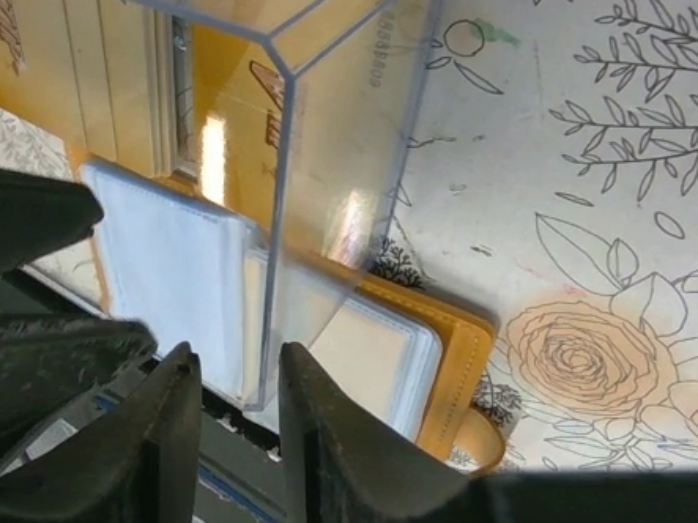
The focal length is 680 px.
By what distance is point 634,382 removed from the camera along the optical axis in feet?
0.592

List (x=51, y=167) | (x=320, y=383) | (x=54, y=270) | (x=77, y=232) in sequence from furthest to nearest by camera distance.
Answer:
(x=54, y=270), (x=51, y=167), (x=77, y=232), (x=320, y=383)

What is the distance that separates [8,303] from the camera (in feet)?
1.100

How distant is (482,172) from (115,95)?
0.106 meters

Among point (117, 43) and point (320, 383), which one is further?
point (117, 43)

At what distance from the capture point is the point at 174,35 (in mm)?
171

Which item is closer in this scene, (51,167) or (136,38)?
(136,38)

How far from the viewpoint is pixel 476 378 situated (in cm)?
19.8

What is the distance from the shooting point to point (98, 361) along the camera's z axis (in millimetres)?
139

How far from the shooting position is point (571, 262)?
0.169 meters

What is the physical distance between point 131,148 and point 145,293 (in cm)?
7.9

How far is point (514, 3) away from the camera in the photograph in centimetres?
13.9

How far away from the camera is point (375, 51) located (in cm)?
13.9

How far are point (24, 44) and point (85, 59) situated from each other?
2.6cm

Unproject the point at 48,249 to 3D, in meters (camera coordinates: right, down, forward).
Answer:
(-0.076, -0.003, 0.162)

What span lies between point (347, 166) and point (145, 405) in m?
0.080

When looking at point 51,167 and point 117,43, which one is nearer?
point 117,43

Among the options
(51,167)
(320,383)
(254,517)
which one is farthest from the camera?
(254,517)

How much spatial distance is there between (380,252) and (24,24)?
4.87 inches

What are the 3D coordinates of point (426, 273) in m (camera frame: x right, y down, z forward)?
(0.020, 0.003, 0.193)

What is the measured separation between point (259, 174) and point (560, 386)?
0.327 feet

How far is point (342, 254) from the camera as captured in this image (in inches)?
7.13

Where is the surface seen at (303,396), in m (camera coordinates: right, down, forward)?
(-0.008, 0.022, 0.110)
